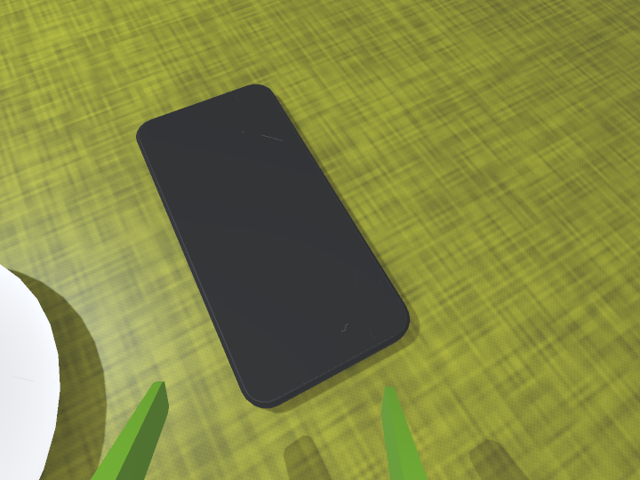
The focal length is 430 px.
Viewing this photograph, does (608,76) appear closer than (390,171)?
No

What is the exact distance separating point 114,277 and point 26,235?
0.049 meters

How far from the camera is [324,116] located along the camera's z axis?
233 mm

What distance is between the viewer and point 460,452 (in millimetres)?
162

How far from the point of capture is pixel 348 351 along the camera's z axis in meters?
0.169

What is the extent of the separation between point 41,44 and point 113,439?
0.228 m

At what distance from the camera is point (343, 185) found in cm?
21.3

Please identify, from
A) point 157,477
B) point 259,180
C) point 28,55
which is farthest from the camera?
point 28,55

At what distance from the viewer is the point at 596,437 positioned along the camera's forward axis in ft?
0.543

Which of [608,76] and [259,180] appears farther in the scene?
[608,76]

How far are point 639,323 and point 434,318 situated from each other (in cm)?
9.0

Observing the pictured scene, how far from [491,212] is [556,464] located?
0.359 feet

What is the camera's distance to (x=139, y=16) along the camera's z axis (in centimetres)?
26.4

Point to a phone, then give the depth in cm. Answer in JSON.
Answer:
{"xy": [269, 244], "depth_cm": 18.9}

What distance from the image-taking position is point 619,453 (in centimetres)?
16.3

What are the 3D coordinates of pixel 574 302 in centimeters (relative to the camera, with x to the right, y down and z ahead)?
(11.3, 2.8, 18.9)

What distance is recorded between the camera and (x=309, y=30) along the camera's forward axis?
0.859 ft

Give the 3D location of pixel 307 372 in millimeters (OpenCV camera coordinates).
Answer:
(-5, 51, 166)
